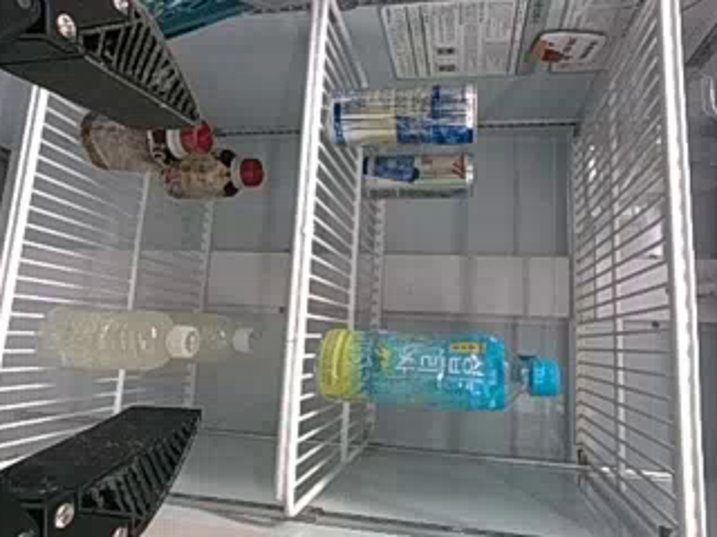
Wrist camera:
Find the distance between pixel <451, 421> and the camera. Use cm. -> It's 69.9 cm away.
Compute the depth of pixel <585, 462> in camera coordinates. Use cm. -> The camera is 59.9 cm from pixel <585, 462>.
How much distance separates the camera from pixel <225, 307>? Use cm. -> It's roughly 76.6 cm from the lens.
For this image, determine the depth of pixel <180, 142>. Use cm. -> Around 51.1 cm.
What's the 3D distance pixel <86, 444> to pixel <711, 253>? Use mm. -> Best guess: 743 mm.
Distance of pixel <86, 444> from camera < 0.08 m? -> nope
